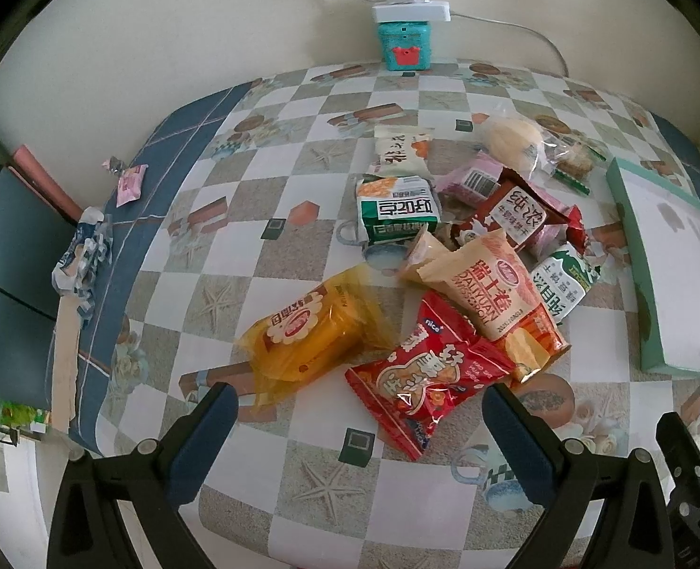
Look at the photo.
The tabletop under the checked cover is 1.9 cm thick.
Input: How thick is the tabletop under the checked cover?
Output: The tabletop is 1.9 cm thick.
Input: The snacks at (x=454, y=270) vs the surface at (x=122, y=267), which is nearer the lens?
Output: The snacks at (x=454, y=270)
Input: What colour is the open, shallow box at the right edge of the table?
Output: It is pale green with a white inside.
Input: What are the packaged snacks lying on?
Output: A table with a checked cover.
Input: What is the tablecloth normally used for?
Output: Covering and protecting a table.
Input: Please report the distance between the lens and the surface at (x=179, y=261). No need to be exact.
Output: 28 cm
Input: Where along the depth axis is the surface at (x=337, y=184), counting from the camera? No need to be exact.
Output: 27 cm
